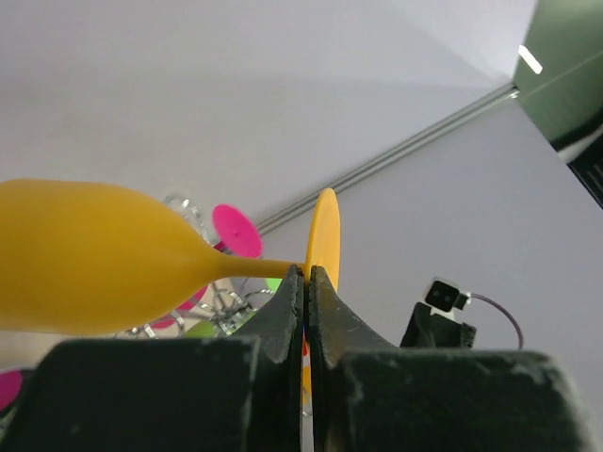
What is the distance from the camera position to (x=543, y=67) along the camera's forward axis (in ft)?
6.212

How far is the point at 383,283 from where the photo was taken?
99.3 centimetres

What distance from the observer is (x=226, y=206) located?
0.429 meters

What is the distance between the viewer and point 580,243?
85.4 centimetres

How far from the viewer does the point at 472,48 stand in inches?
30.56

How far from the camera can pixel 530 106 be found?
2.007 meters

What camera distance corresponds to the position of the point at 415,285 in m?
0.963

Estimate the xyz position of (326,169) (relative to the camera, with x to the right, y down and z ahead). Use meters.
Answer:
(0.054, -0.156, 0.997)

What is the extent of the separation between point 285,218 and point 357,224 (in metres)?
0.217

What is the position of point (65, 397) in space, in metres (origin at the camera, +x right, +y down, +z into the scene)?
(-0.021, 0.015, 0.031)

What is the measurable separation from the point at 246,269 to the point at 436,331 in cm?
42.8

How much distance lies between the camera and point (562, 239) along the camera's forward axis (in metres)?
0.868

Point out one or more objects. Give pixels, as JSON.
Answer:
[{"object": "yellow plastic wine glass", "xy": [85, 254]}]

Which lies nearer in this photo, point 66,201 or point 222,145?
point 66,201

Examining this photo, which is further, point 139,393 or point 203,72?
point 203,72

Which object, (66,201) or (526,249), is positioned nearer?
(66,201)

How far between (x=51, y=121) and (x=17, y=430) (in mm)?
605

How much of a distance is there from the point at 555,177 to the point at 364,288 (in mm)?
553
